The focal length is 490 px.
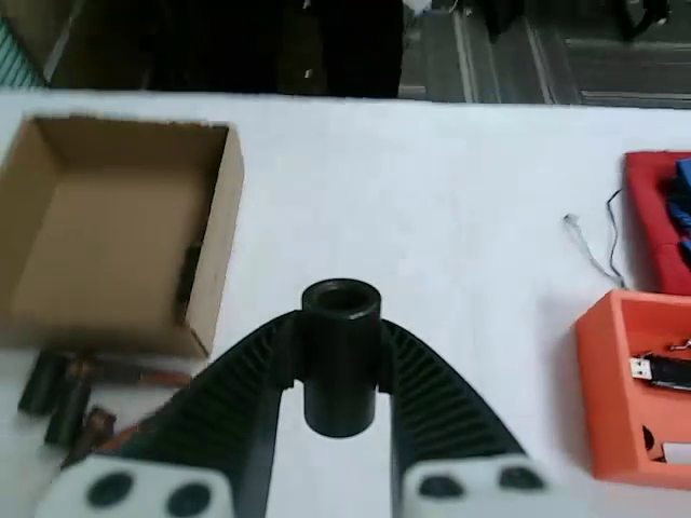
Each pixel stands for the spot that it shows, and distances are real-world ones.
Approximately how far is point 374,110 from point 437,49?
115.1 cm

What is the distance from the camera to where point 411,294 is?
1.128ft

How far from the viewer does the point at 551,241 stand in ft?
1.199

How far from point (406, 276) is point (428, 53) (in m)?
1.259

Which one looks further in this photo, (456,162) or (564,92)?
(564,92)

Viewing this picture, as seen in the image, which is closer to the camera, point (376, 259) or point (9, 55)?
point (376, 259)

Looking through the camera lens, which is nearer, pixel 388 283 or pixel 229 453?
pixel 229 453

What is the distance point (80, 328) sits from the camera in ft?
0.927

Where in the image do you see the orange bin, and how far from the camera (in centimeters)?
(610, 400), 28.0 centimeters

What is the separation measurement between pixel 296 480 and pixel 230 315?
115mm

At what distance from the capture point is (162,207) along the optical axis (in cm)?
37.3

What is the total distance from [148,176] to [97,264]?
0.265ft

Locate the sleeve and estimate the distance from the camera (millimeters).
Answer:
(342, 325), 121 millimeters

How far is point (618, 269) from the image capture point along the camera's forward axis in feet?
1.163

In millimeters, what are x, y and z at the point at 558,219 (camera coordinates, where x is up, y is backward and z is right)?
(30, -374, 156)

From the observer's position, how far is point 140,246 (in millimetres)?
357

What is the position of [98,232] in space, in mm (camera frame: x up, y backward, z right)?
(20, -362, -190)

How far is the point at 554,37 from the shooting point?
4.783 feet

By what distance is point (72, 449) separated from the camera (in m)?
0.286

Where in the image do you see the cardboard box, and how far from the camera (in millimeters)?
(43,216), 368 millimeters
